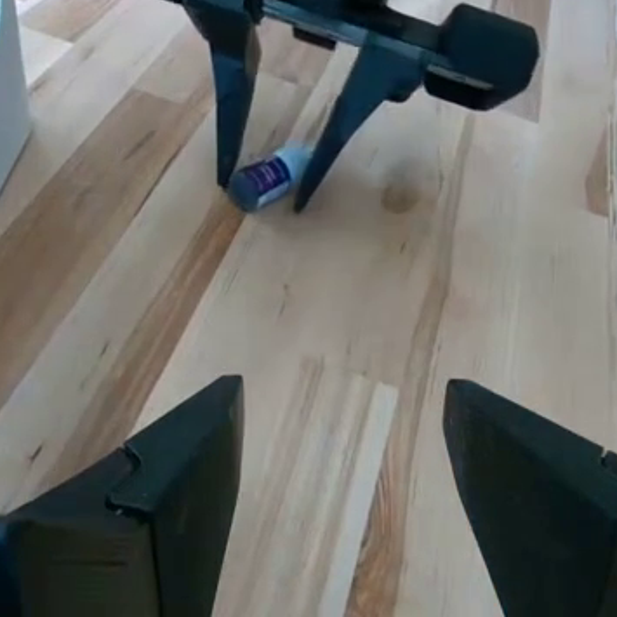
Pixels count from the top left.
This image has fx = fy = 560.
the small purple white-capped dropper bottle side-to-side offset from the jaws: 2.9 cm to the left
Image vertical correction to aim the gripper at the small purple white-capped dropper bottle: up
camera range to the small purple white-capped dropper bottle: 25.9 cm
